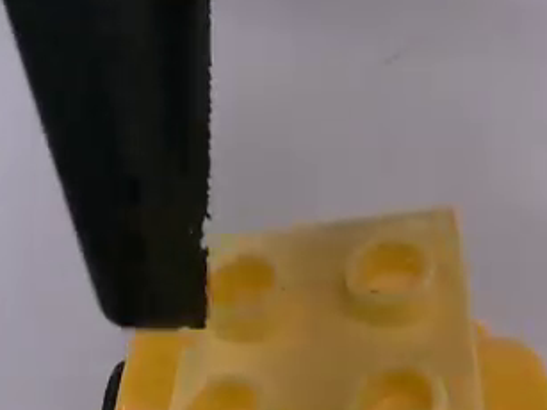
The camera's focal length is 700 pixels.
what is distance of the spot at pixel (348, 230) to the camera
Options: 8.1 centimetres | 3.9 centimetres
8.1 centimetres
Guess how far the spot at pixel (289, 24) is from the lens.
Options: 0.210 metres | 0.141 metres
0.210 metres
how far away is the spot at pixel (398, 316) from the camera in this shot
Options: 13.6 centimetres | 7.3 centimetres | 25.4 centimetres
7.3 centimetres
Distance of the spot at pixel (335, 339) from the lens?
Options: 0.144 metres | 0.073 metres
0.073 metres
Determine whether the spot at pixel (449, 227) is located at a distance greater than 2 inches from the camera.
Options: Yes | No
Yes
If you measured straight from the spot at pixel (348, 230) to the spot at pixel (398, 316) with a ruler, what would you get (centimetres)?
1.3 centimetres
